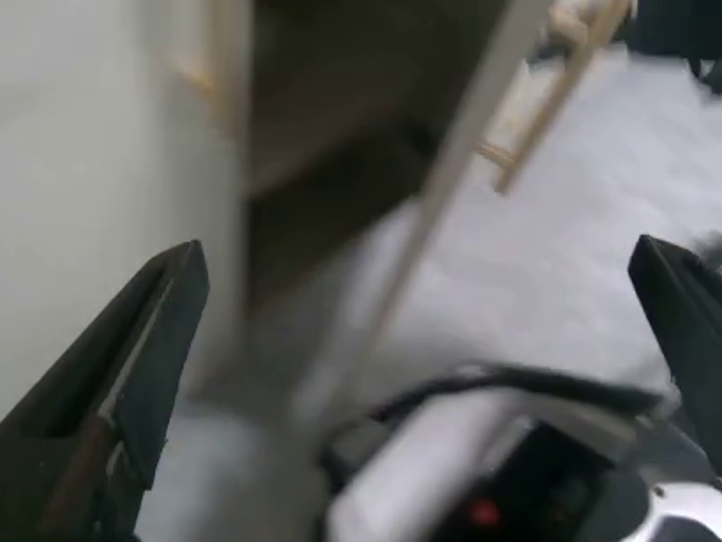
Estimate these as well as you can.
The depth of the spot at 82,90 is 33 centimeters.
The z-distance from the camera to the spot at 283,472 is 79 centimeters.
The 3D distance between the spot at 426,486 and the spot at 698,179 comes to 115 centimeters.
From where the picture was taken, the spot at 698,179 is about 135 centimeters away.
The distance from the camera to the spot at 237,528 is 74 centimeters.
